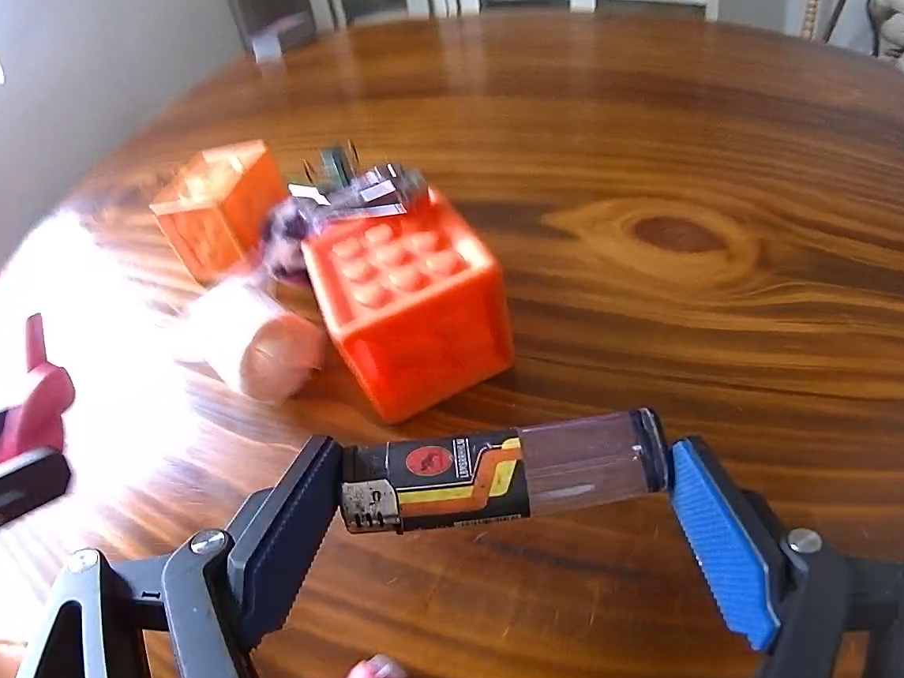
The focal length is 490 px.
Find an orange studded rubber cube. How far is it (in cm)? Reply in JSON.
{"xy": [411, 297], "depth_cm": 14.3}
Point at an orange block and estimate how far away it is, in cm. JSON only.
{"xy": [214, 208], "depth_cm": 20.2}
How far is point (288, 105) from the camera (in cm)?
40.9
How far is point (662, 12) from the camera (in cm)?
127.6
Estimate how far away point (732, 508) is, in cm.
7.6
